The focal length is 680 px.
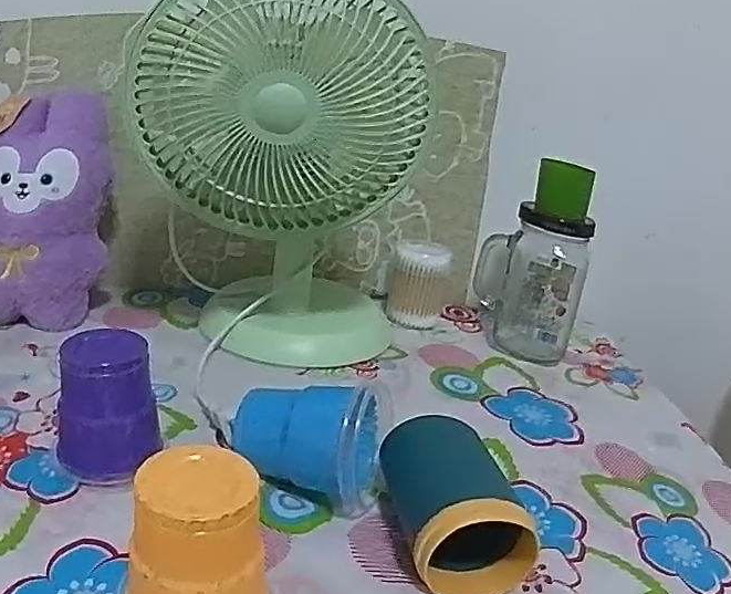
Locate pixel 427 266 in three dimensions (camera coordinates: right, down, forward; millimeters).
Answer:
(60, -31, 657)

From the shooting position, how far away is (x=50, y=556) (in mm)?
312

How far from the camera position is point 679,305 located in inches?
32.54

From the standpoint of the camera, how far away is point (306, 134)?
45.6cm

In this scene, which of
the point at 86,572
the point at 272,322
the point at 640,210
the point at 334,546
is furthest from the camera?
the point at 640,210

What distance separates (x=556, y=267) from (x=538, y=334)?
67 millimetres

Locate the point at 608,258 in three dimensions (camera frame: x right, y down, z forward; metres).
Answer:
(0.290, -0.059, 0.783)

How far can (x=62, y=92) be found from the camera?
0.589m

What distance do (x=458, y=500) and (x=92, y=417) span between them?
209 millimetres

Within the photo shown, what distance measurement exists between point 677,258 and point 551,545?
0.542m

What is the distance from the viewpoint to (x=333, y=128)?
459 millimetres

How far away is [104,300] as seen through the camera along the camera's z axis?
0.646 m

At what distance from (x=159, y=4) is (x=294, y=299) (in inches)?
11.25

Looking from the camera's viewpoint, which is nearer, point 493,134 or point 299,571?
point 299,571

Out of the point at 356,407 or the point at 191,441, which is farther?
the point at 191,441

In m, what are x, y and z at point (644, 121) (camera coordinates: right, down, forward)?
(0.324, -0.219, 0.732)

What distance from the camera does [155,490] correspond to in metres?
0.259

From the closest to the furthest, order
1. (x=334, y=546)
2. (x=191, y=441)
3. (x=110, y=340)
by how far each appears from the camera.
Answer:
(x=334, y=546)
(x=110, y=340)
(x=191, y=441)

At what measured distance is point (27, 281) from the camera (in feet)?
1.799

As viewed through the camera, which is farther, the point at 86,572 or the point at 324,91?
the point at 324,91

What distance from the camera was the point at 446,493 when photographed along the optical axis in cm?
33.0

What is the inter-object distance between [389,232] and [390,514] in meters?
0.388
